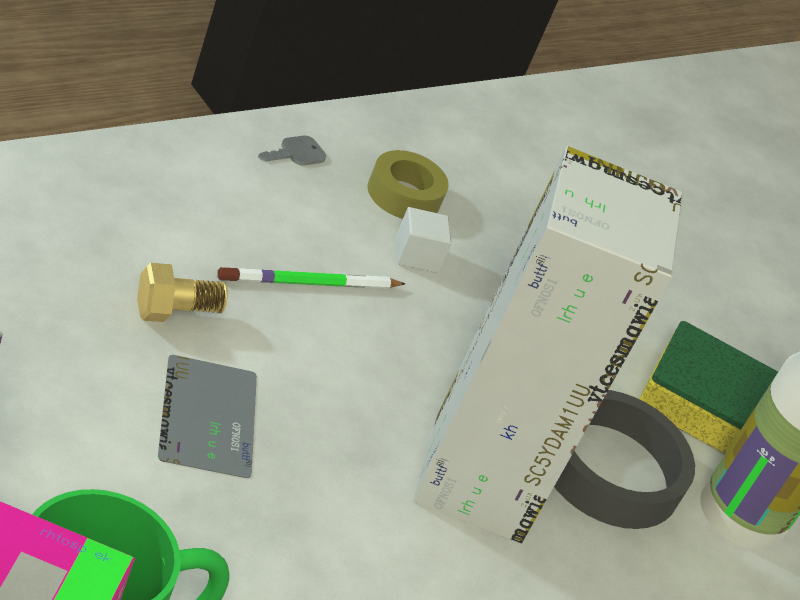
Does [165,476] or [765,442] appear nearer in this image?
[165,476]

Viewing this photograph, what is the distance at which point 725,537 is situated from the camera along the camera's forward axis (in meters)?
1.07

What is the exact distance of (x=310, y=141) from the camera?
1.24 m

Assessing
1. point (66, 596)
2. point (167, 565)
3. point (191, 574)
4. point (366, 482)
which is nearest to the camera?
point (66, 596)

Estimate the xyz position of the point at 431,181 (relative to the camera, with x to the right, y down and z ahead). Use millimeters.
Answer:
(22, -83, 1226)

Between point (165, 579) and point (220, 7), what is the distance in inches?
80.97

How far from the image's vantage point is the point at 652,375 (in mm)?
1133

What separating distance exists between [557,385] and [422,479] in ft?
0.38

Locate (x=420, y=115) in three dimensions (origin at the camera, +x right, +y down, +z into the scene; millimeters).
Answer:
(15, -138, 1310)

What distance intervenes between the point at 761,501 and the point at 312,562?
282 mm

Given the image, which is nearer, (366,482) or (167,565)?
(167,565)

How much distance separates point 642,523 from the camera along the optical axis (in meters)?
1.05

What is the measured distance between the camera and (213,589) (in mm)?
851

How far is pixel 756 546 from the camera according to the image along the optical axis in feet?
3.52

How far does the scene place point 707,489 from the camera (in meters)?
1.09

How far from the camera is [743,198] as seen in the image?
136.9 centimetres

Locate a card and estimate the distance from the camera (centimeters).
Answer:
(208, 417), 101.0 centimeters

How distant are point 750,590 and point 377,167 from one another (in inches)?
15.17
